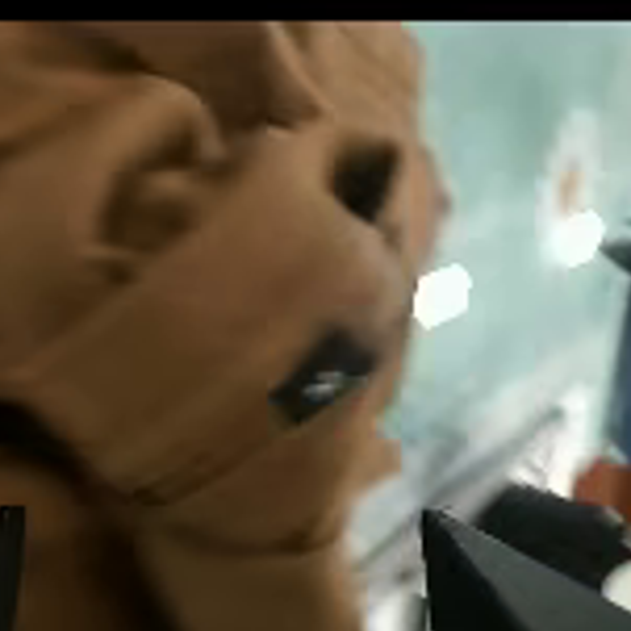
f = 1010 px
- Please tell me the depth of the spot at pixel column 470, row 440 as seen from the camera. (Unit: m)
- 0.613 m
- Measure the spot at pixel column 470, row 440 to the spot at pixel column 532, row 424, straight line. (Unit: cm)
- 12.7 cm
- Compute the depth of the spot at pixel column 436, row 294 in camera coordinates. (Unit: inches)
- 20.7 in
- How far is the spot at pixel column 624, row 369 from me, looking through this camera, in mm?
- 906 mm
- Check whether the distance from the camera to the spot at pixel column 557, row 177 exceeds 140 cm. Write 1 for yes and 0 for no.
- 0
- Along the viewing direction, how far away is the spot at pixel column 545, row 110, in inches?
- 23.9 in
